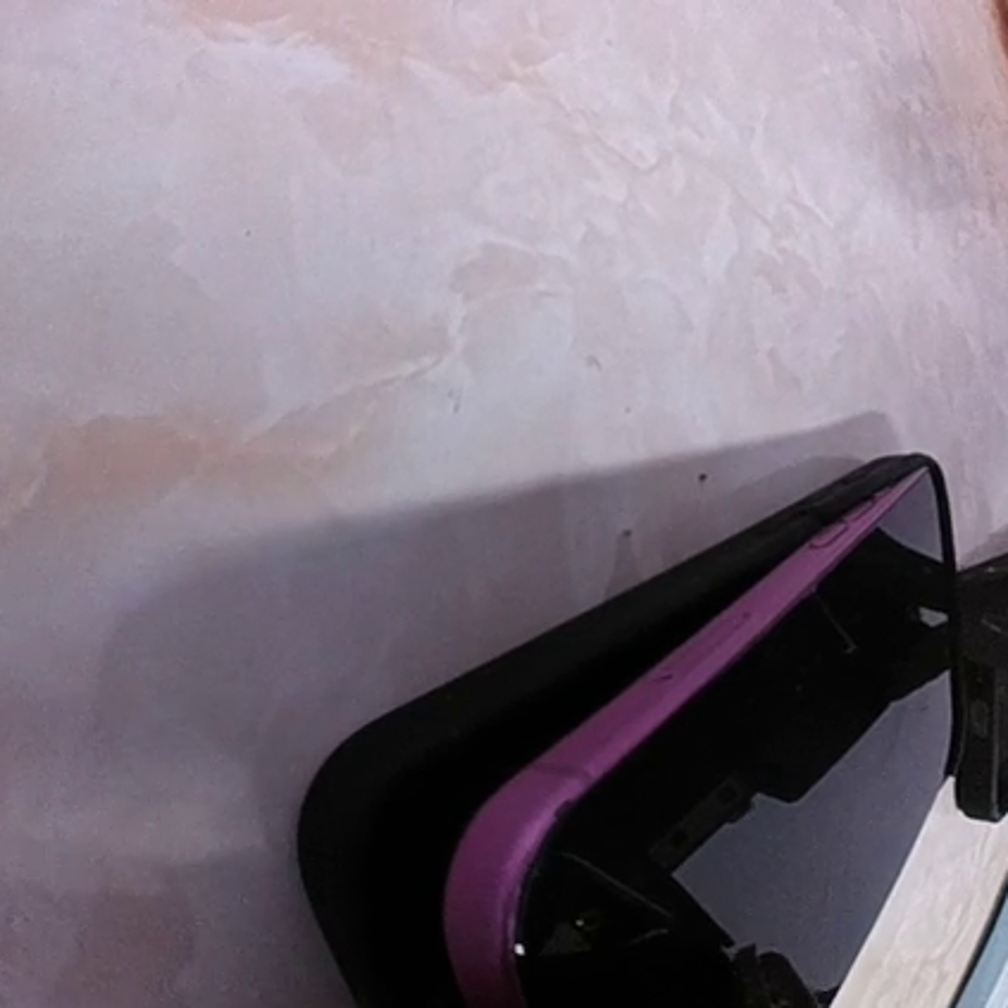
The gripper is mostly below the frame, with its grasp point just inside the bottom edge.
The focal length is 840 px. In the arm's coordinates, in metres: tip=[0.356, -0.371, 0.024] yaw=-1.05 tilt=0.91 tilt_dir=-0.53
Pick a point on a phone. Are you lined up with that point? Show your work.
Phone: pixel (739, 804)
Where the gripper would land, going straight down: (617, 990)
Gap right in the image ≈ 0.020 m
Gap up in the image ≈ 0.020 m
Image right, in the arm's axes = (cos(yaw), sin(yaw)) = (cos(-1.05), sin(-1.05)) = (0.498, -0.867)
Image up, in the arm's axes = (-sin(yaw), cos(yaw)) = (0.867, 0.498)
Move = gap right · image right + gap up · image up = 0.020 · (0.498, -0.867) + 0.020 · (0.867, 0.498) = (0.027, -0.007) m
Goal = tip + move = (0.356, -0.371) + (0.027, -0.007) = (0.383, -0.378) m
Distance to move = √(0.027² + (-0.007)²) = 0.028 m
Lined up (within 0.02 m)? 0.028 ≥ 0.02, so no
